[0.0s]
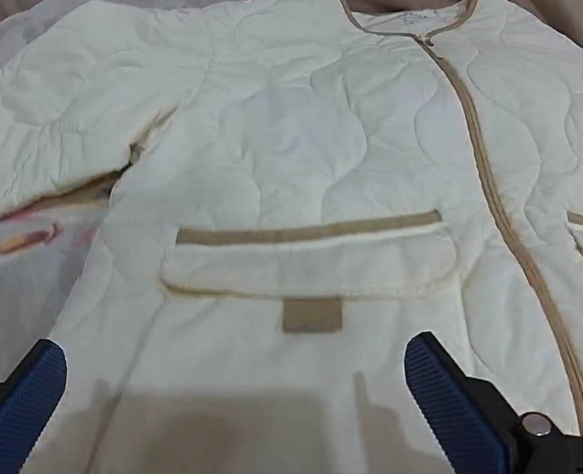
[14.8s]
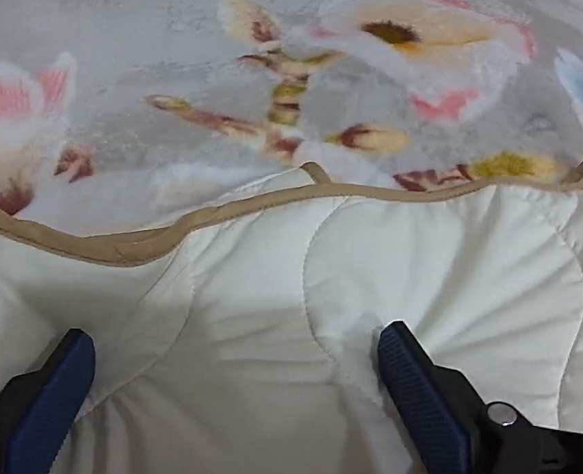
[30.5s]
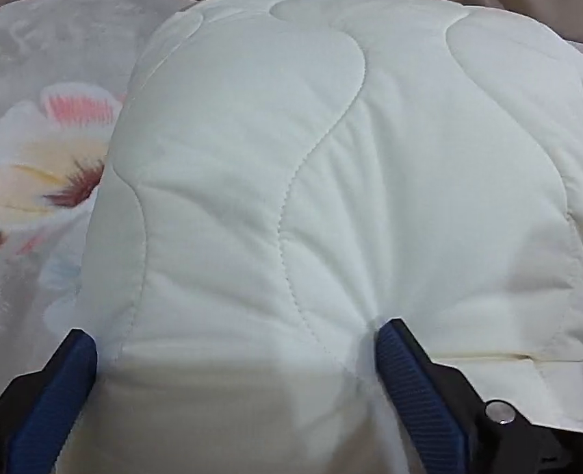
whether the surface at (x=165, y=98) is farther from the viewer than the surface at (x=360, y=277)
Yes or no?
yes
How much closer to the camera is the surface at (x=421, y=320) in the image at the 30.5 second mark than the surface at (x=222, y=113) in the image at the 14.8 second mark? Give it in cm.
10.1 centimetres
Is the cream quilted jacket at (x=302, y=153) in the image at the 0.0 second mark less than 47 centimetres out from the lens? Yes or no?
yes
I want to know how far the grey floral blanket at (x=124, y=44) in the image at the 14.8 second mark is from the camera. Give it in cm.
24.5 centimetres
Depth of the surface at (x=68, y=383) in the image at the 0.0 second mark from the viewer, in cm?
15.6 centimetres
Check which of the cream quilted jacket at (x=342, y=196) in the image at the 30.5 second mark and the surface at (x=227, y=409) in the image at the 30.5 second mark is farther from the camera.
the cream quilted jacket at (x=342, y=196) in the image at the 30.5 second mark
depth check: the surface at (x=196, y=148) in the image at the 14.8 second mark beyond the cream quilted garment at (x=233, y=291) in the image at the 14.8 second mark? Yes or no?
yes
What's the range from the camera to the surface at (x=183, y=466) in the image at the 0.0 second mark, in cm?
13.5 centimetres
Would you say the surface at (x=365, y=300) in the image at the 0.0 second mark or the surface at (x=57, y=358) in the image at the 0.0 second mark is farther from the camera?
the surface at (x=365, y=300) in the image at the 0.0 second mark
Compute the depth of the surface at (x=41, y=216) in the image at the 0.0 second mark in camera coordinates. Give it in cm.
26.4 centimetres
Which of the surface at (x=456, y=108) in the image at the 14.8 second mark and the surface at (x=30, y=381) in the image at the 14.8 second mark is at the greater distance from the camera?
the surface at (x=456, y=108) in the image at the 14.8 second mark
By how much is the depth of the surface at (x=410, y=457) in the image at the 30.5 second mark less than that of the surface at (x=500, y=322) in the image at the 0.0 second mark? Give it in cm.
9.8 centimetres
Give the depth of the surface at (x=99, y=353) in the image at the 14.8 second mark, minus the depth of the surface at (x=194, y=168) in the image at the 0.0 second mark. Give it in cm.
-14.7 centimetres
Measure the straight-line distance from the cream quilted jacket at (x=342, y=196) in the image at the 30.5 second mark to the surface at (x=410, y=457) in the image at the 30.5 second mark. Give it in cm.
7.4 centimetres
